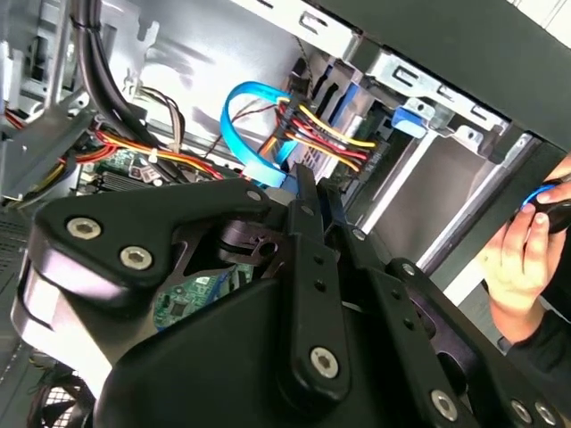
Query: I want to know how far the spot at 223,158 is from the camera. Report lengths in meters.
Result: 0.341 m
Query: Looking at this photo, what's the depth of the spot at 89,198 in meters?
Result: 0.077 m
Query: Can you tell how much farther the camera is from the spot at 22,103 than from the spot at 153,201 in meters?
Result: 0.183 m
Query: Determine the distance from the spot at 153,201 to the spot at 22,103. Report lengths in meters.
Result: 0.262 m
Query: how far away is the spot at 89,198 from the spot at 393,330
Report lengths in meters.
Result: 0.074 m
